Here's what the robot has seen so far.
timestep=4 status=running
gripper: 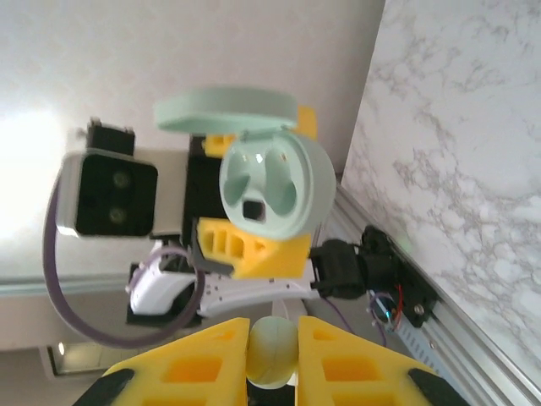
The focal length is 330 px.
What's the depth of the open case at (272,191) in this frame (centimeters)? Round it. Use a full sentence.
The open case at (272,191) lies at roughly 12 cm from the camera.

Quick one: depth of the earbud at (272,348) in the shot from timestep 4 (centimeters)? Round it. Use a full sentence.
From the lens, the earbud at (272,348) in the shot from timestep 4 is about 8 cm away.

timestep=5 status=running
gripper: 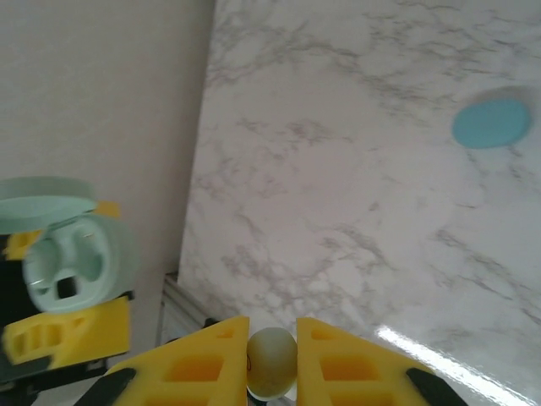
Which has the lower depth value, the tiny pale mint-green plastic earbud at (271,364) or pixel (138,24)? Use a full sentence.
Comparing the tiny pale mint-green plastic earbud at (271,364) with pixel (138,24), the nearer to the camera is the tiny pale mint-green plastic earbud at (271,364).

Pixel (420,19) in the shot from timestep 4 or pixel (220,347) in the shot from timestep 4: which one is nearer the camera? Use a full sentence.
Looking at pixel (420,19) in the shot from timestep 4 and pixel (220,347) in the shot from timestep 4, what sits nearer the lens is pixel (220,347) in the shot from timestep 4.

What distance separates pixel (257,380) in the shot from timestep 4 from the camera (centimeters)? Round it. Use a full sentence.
In camera coordinates, pixel (257,380) in the shot from timestep 4 has a depth of 8 cm.

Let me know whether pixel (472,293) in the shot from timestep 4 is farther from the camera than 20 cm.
Yep.

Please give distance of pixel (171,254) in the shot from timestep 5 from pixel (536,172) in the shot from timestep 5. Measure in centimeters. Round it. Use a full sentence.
The actual distance between pixel (171,254) in the shot from timestep 5 and pixel (536,172) in the shot from timestep 5 is close to 73 cm.

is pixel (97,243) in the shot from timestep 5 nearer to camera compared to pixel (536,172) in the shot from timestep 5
Yep.

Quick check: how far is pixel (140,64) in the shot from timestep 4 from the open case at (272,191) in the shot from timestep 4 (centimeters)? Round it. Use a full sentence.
From pixel (140,64) in the shot from timestep 4 to the open case at (272,191) in the shot from timestep 4 it is 58 cm.

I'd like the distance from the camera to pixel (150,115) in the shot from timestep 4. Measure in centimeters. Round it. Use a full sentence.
Pixel (150,115) in the shot from timestep 4 sits 64 cm from the camera.

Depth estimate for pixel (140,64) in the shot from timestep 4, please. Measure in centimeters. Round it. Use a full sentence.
The distance from the camera to pixel (140,64) in the shot from timestep 4 is 59 cm.

